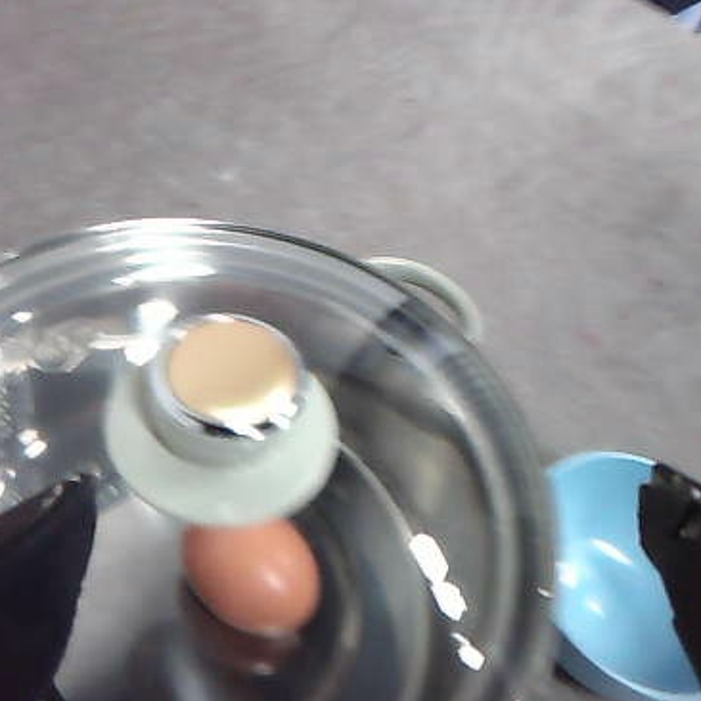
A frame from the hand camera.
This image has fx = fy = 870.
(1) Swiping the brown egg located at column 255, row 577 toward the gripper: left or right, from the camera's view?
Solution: right
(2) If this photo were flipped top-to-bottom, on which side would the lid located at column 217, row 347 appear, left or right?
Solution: left
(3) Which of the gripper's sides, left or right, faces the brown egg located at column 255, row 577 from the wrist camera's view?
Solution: left
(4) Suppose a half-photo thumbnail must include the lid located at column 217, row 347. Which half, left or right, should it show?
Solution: left
